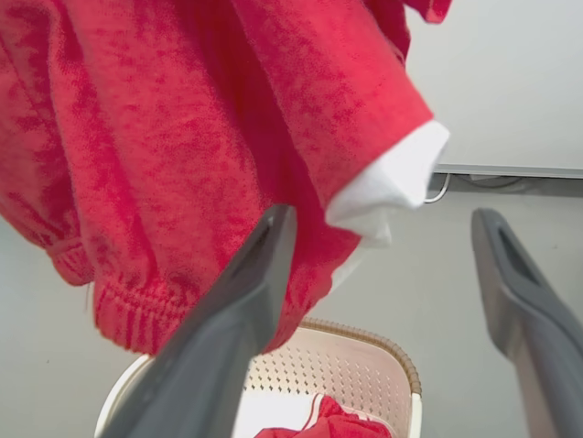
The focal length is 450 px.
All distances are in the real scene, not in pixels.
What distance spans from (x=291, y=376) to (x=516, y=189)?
1.836ft

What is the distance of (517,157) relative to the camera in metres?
0.732

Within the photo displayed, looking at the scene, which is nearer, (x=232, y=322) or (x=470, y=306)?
(x=232, y=322)

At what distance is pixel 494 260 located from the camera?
83 millimetres

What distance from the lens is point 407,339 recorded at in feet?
2.096

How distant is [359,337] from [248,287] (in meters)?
0.419

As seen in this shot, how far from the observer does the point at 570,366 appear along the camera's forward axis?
0.197 feet

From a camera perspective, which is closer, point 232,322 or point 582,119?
point 232,322

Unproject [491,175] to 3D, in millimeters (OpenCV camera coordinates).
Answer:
(402, -88, 852)

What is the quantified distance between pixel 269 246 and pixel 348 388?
49.3 centimetres

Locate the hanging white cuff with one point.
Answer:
(390, 185)

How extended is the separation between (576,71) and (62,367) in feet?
2.972

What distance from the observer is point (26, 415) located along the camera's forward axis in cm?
71.2

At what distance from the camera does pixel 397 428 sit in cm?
47.9

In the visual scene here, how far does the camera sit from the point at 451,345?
0.612 m

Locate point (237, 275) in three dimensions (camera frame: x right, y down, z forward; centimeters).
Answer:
(-1.0, 1.1, 9.1)

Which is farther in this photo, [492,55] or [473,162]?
[473,162]

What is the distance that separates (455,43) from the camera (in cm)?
64.5
